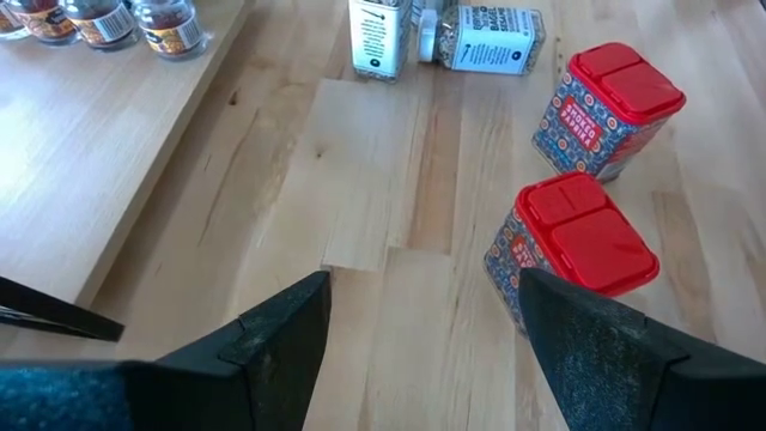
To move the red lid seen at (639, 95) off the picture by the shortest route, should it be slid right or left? right
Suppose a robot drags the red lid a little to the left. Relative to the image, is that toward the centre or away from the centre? toward the centre
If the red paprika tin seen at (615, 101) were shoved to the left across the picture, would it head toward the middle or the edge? the middle
